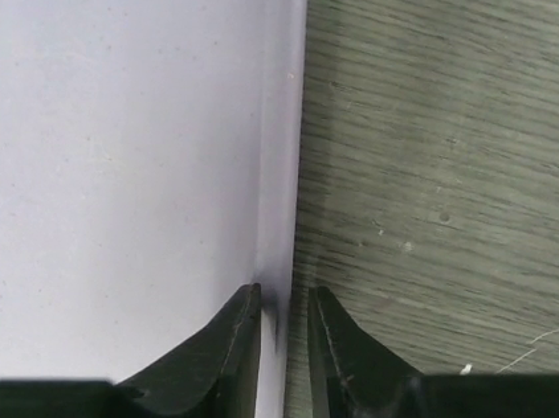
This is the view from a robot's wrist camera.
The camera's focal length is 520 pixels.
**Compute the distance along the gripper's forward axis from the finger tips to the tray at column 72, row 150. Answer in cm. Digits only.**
2.5

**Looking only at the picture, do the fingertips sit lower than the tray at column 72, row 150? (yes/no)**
yes

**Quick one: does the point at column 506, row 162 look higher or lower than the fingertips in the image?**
higher

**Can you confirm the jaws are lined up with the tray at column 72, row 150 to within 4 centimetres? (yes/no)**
no

